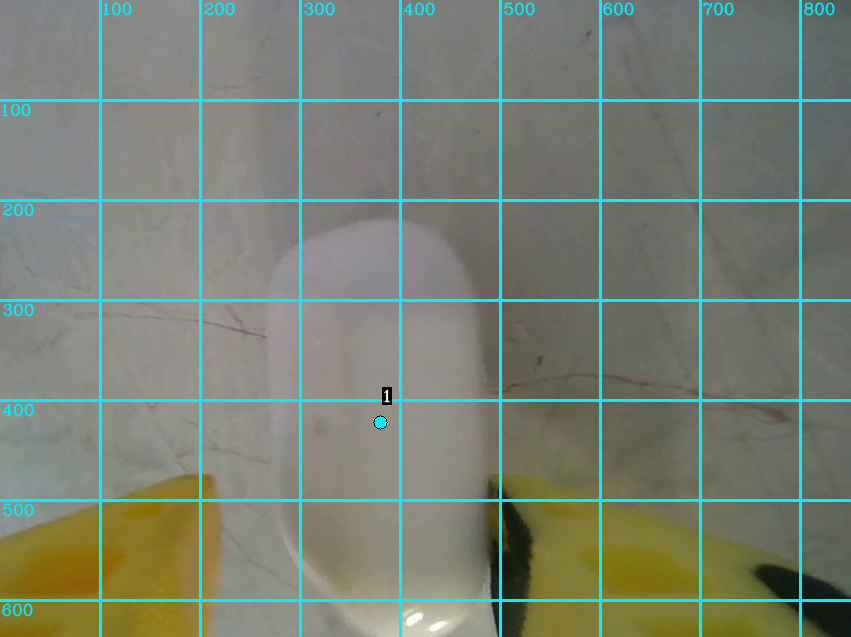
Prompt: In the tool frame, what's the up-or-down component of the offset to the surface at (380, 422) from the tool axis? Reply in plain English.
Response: The gripper's vertical error to the surface at (380, 422), expressed in its own frame, is 1.6 centimetres up.

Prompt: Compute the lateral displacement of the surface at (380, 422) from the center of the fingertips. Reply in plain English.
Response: The horizontal offset in the image from the tool tip to the surface at (380, 422) is 0.4 centimetres right.

